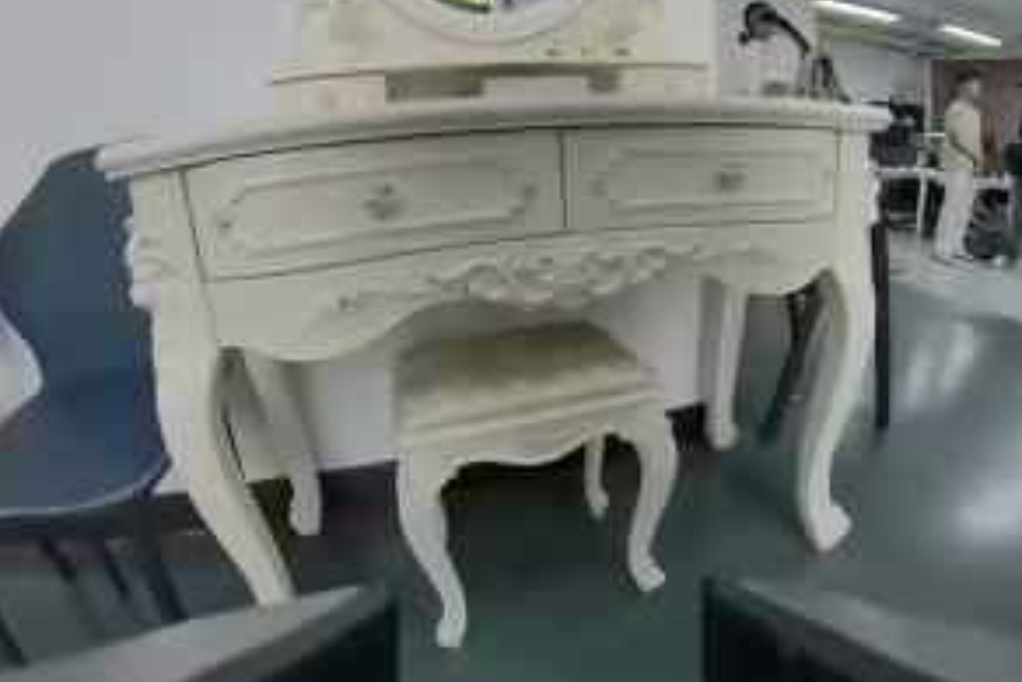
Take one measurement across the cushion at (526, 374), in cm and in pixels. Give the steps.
Physical size ≈ 29.9 cm
Opposite edges: (398, 395), (630, 357)
Size in pixels = √((630 − 398)² + (395 − 357)²) = 235 px
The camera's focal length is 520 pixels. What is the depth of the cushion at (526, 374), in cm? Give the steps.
Distance from the camera = focal length × physical size / size in pixels = 520 × 29.9 / 235 = 66.2 cm
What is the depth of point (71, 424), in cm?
57.1
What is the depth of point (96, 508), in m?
0.430
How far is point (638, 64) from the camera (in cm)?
76.6
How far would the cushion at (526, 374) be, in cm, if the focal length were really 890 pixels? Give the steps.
Distance from the camera = focal length × physical size / size in pixels = 890 × 29.9 / 235 = 113.2 cm
